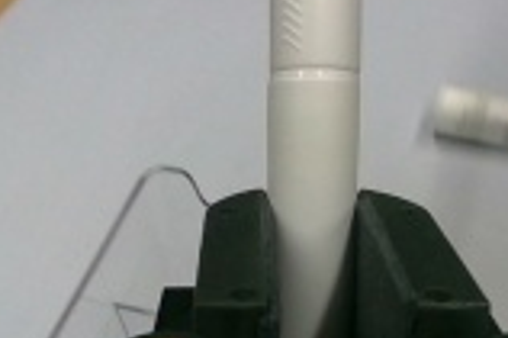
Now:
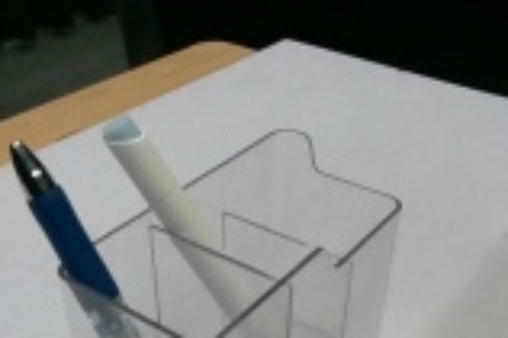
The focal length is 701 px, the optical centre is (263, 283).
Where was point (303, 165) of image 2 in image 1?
[191, 205]
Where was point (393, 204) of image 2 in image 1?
hidden
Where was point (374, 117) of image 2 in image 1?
[229, 14]
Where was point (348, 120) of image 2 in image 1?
[201, 27]
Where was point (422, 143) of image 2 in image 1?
hidden
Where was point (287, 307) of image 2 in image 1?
out of view
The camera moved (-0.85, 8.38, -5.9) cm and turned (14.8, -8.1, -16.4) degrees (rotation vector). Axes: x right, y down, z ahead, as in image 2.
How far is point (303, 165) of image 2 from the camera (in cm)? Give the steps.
Match in image 1: (191, 205)
Lens distortion: small
Corrected for the turn = (191, 205) rotated by (-14.8, 8.1, 16.4) degrees = (288, 382)
Parallax in y = 382 - 165 = 217 px
Pixels from centre = 382 - 283 = 99 px
Depth = (focal length * move down - pixels from centre * move ahead) / parallax = (701 * 8.38 - 99 * (-5.9)) / 217 = (5874.38 - (-584.1)) / 217 = 6458.48 / 217 = 29.8 cm
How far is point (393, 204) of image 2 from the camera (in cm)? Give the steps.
Match in image 1: hidden, so can't triangulate
Depth by eye ~ 28.1 cm
